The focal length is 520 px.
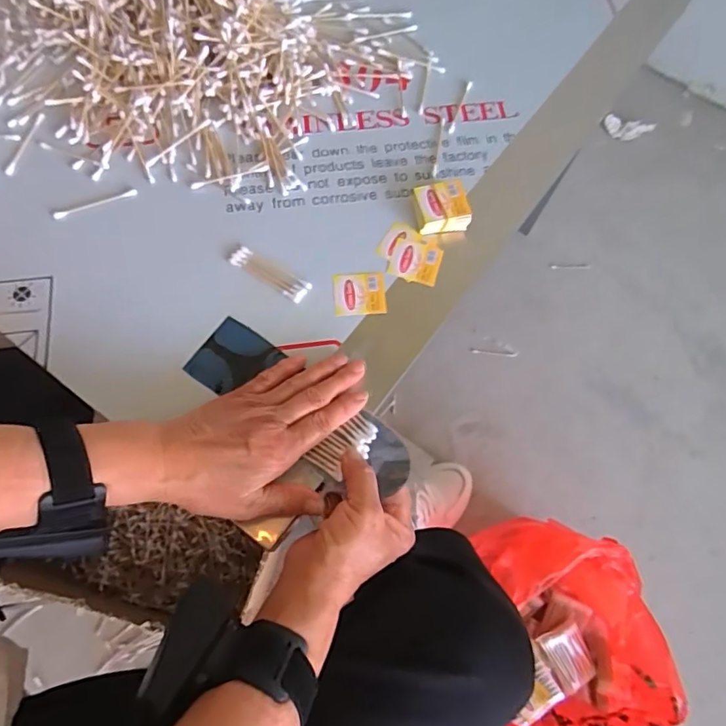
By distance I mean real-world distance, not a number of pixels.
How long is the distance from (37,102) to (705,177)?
1181 millimetres

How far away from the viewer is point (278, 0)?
545 millimetres

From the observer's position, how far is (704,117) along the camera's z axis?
1.167 metres

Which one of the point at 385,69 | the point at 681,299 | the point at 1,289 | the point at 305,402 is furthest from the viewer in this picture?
the point at 681,299

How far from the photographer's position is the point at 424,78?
55.0 centimetres

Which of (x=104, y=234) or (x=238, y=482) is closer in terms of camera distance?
(x=238, y=482)

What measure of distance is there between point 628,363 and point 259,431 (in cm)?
79.8

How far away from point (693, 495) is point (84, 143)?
3.296 ft

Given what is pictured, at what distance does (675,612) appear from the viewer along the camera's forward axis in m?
0.806

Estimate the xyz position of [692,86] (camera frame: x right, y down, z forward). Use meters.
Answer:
(0.733, -0.615, 1.166)

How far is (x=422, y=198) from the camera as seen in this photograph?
1.562 ft

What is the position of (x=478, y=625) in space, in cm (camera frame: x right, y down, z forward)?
(7.9, 17.9, 35.9)

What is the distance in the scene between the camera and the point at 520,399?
91.5 cm

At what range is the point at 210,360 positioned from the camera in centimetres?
42.7

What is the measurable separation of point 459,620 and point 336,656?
0.091 meters

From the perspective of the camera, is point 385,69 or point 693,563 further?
point 693,563

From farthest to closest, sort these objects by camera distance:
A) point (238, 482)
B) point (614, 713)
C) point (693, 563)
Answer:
point (693, 563) → point (614, 713) → point (238, 482)

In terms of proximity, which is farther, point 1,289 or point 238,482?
point 1,289

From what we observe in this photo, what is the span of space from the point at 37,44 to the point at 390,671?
2.108ft

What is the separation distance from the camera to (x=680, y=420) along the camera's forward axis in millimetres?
916

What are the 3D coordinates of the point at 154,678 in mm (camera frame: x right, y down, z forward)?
(-116, 176, 292)

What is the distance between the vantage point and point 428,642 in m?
0.346

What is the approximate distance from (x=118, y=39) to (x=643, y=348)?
3.007 ft
